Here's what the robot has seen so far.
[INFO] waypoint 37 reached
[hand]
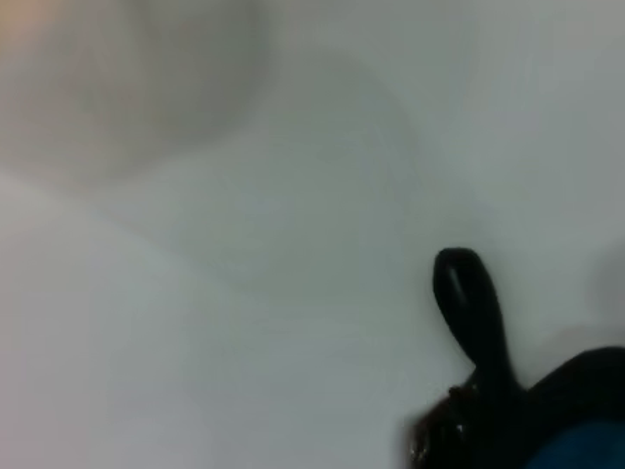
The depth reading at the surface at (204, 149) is 24.5 cm.
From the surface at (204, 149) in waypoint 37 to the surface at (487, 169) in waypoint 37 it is 8.0 cm.
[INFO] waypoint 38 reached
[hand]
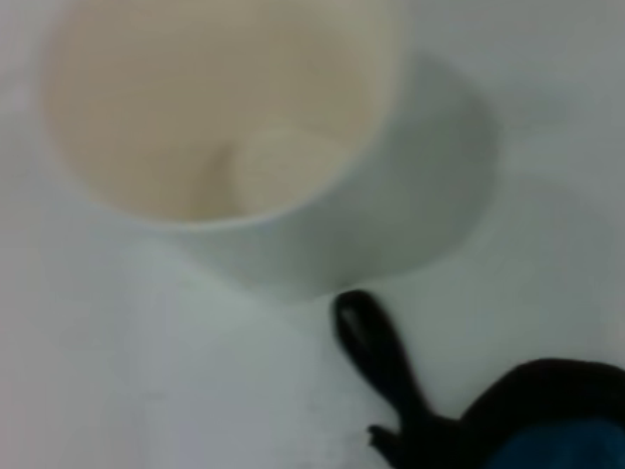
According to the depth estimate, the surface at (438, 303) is 23.3 cm from the camera.
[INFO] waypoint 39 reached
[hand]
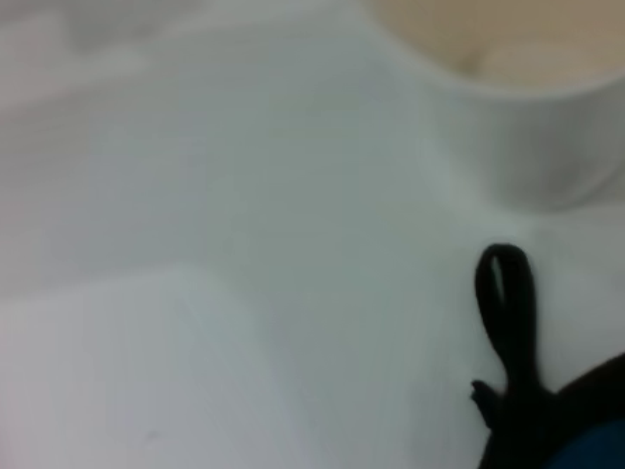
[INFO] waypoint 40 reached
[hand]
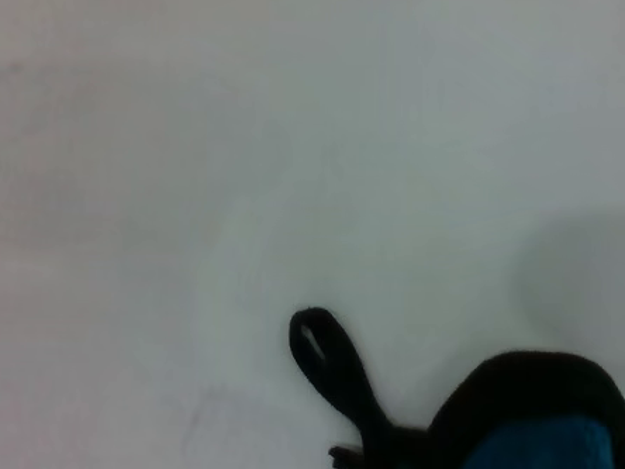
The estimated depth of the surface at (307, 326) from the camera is 23.7 cm.
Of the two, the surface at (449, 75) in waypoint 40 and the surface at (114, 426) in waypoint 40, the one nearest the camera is the surface at (114, 426) in waypoint 40.
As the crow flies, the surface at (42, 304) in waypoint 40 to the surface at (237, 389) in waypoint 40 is 6.0 cm.
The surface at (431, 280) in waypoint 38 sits 23.6 cm from the camera.
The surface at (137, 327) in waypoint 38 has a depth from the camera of 24.4 cm.
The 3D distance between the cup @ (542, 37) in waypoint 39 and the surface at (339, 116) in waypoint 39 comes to 6.2 cm.
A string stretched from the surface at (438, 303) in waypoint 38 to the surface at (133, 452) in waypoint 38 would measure 9.2 cm.
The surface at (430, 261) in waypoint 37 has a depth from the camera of 23.2 cm.
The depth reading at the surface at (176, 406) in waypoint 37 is 22.6 cm.
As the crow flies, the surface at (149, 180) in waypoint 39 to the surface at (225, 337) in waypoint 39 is 5.7 cm.
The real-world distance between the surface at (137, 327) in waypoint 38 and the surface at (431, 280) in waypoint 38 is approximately 8.4 cm.
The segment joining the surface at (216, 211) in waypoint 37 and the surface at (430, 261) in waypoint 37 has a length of 6.1 cm.
